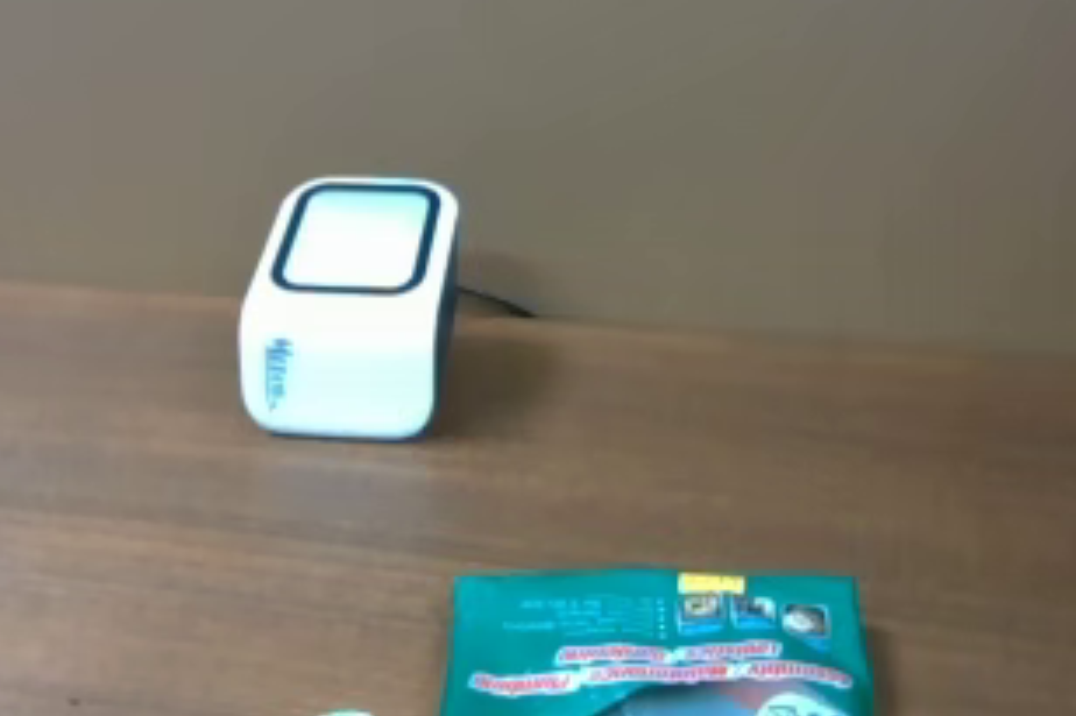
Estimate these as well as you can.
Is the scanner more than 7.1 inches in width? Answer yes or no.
No.

